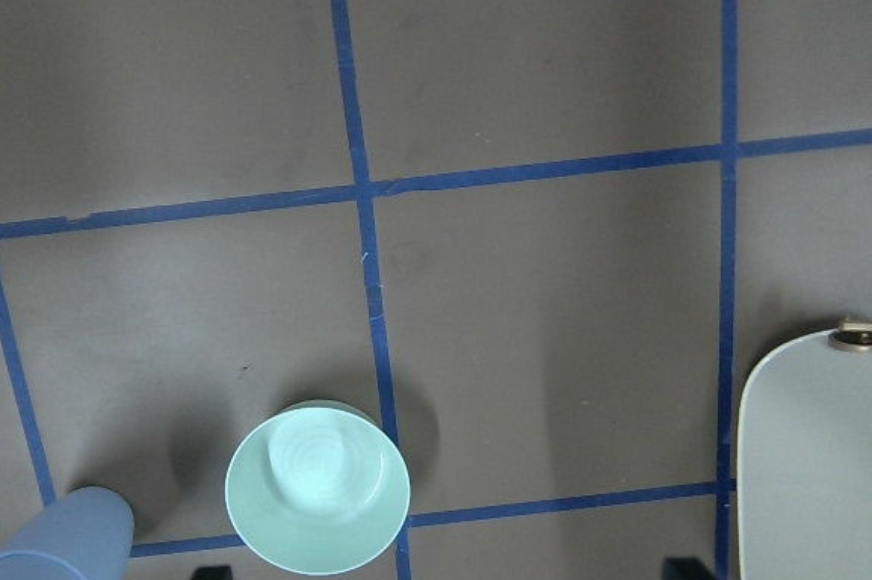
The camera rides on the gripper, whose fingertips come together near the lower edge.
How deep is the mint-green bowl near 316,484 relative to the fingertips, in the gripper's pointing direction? 32.7 centimeters
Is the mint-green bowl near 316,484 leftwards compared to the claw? yes
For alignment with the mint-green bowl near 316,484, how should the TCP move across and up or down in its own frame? left: 6.6 centimeters, down: 9.1 centimeters
